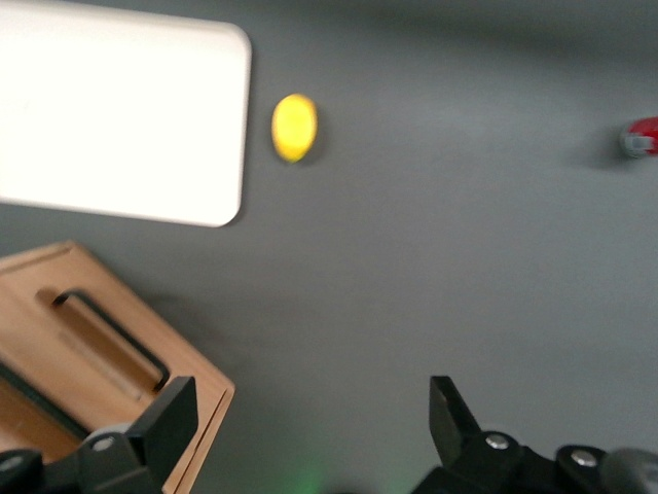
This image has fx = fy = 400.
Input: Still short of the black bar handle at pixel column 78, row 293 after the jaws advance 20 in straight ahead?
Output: No.
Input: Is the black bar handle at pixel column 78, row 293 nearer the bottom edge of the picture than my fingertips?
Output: No.
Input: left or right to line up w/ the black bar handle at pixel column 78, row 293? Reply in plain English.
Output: Easy: left.
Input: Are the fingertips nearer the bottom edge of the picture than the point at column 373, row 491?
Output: No.
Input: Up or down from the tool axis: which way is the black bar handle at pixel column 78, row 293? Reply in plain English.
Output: You'd move down.
